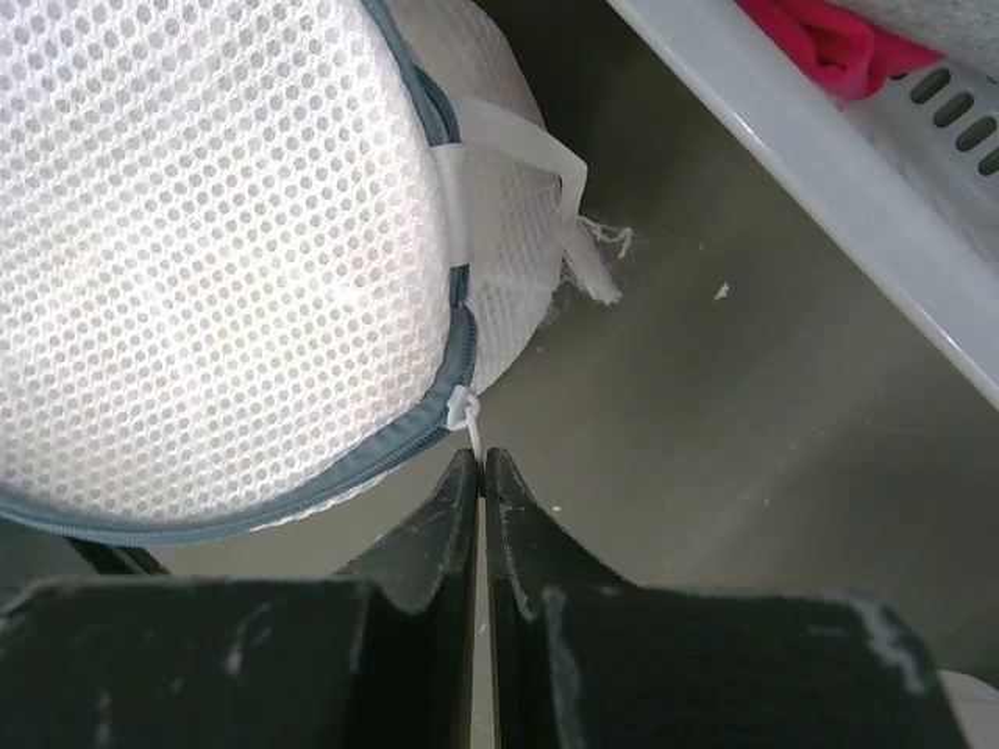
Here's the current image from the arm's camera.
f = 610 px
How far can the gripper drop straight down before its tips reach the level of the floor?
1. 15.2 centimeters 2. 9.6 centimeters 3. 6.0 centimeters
2
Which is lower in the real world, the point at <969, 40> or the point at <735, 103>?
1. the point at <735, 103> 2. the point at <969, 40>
2
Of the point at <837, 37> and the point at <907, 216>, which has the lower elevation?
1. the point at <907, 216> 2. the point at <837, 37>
2
